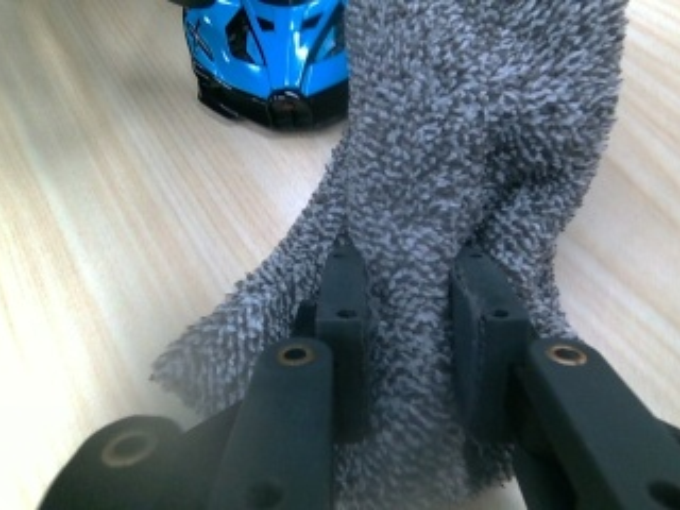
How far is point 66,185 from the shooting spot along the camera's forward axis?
0.505ft

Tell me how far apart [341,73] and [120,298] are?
0.312ft

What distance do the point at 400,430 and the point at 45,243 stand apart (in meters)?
0.127

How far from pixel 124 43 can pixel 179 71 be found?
1.17 inches

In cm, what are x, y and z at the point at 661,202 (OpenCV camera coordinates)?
(9.0, -1.5, 12.4)

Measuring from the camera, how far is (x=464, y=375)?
0.227 feet

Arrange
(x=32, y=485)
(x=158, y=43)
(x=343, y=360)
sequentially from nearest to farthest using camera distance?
(x=343, y=360), (x=32, y=485), (x=158, y=43)

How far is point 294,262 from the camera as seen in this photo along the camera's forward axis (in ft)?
0.293

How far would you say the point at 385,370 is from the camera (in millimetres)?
77

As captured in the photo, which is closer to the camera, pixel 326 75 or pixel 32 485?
pixel 32 485

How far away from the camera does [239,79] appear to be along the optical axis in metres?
0.148

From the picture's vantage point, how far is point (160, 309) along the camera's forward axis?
0.131 metres

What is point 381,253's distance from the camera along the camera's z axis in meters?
0.079

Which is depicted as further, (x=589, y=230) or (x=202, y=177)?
(x=202, y=177)

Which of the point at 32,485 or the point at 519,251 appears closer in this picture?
the point at 519,251

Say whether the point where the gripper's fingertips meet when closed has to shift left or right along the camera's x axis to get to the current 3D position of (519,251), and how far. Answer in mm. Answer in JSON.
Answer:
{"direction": "right", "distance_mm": 18}

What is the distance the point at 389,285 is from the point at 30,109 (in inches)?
6.37

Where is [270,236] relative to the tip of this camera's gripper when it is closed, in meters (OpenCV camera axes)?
(-0.035, -0.012, 0.024)

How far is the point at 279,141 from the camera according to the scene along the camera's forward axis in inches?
5.92

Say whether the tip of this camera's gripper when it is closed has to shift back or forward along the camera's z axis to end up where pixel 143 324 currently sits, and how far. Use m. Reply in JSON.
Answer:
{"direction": "forward", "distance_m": 0.018}

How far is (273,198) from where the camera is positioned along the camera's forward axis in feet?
0.464

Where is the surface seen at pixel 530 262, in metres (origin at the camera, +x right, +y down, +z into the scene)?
(0.035, 0.001, 0.083)

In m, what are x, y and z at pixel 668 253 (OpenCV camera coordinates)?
(0.087, 0.000, 0.118)

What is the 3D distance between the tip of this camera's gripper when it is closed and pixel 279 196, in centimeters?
5.1

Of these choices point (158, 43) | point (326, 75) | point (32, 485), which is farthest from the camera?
point (158, 43)

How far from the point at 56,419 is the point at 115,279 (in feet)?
0.129

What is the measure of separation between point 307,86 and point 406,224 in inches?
3.37
